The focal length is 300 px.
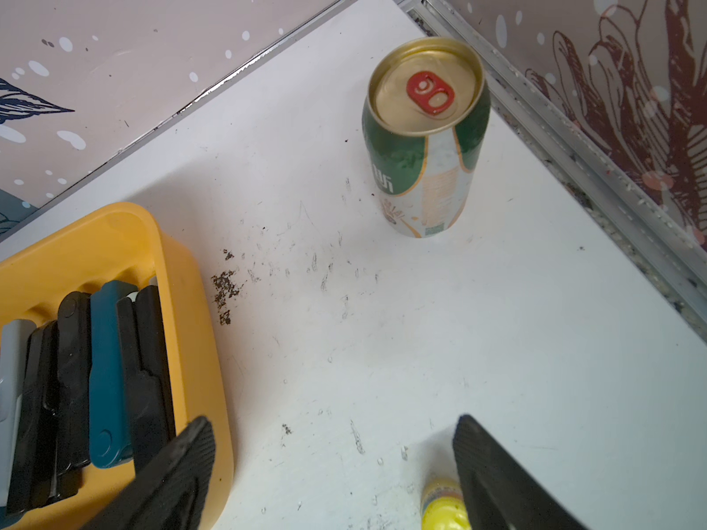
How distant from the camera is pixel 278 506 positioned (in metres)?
0.213

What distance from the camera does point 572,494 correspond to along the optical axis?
0.187 meters

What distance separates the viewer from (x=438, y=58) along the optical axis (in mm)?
148

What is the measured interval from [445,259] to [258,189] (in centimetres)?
18.6

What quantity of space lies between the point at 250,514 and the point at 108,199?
34.1 cm

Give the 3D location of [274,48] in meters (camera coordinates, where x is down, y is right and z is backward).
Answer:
(-0.251, -0.100, -0.361)

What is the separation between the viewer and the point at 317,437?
221 mm

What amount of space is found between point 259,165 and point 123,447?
0.818ft

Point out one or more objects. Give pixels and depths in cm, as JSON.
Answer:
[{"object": "yellow cap", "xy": [445, 509], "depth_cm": 16.7}]

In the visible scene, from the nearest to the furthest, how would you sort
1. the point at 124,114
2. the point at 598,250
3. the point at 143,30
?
the point at 598,250
the point at 143,30
the point at 124,114

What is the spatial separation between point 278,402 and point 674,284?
298 mm

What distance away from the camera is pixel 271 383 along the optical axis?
0.237 metres

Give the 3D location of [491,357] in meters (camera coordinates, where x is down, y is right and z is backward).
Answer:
(0.059, 0.094, -0.214)

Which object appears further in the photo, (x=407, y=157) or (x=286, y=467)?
(x=286, y=467)

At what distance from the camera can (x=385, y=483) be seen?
0.673 ft

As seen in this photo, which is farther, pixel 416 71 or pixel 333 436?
pixel 333 436

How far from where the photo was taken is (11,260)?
0.750 ft

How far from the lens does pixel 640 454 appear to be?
0.612 feet
